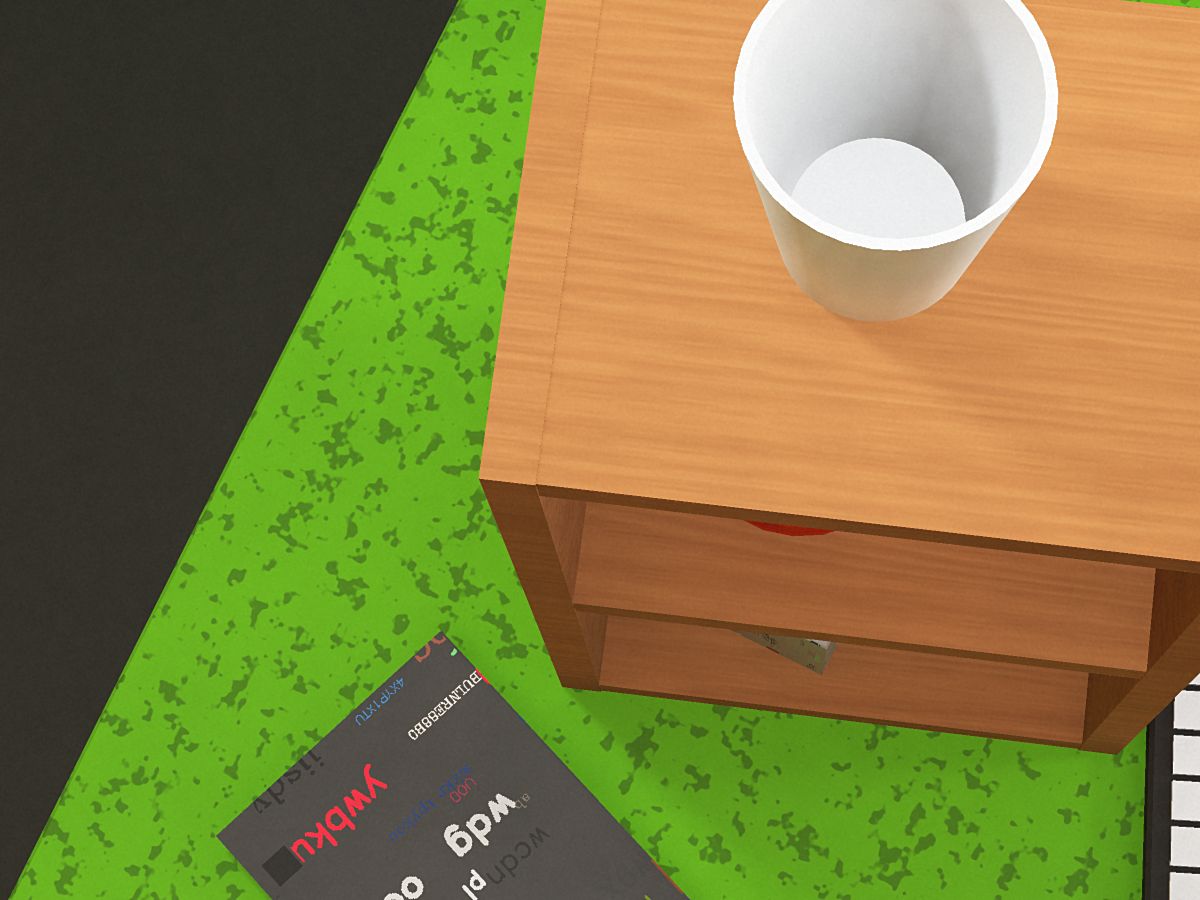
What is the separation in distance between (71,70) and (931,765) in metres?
1.000

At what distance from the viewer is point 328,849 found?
4.004 ft

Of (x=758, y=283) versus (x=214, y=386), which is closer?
(x=758, y=283)

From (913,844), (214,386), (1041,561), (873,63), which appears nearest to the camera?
(873,63)

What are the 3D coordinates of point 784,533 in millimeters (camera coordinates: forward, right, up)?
(1004, 64, -29)

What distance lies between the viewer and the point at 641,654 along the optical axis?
123.1cm

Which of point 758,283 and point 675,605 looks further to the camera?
point 675,605

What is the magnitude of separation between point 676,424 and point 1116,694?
1.080 ft

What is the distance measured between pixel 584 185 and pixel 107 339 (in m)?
1.137

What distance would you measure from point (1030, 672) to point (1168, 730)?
0.203 ft

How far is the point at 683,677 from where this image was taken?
1.228 meters

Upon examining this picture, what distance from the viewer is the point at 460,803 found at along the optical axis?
122.2 cm

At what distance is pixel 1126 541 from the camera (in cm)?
83.3

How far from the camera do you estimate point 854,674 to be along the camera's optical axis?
4.018 ft

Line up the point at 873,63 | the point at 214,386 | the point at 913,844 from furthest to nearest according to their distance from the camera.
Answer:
the point at 214,386 → the point at 913,844 → the point at 873,63

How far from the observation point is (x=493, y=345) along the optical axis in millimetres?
1282

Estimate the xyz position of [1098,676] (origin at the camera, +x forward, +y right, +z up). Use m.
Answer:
(1.180, 0.202, -0.092)

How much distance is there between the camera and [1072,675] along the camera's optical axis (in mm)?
1220

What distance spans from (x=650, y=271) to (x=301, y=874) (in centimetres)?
45.0

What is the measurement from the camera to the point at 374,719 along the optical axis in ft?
4.042

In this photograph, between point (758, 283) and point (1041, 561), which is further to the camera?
point (1041, 561)

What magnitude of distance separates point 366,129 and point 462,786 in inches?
33.21

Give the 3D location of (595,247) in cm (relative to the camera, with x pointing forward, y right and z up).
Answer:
(86.0, -0.1, 6.0)
